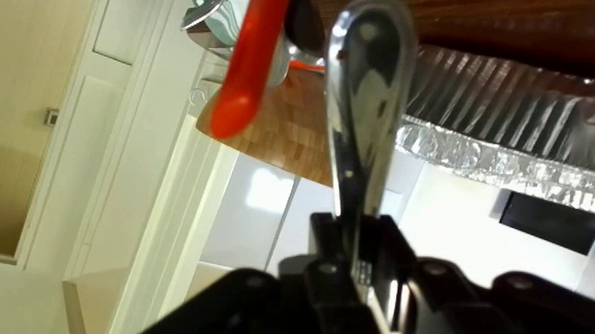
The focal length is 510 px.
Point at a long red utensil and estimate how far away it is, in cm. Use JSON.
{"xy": [240, 96], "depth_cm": 11.7}
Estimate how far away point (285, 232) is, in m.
2.62
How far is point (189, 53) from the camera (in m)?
2.08
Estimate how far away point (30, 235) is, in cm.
208.4
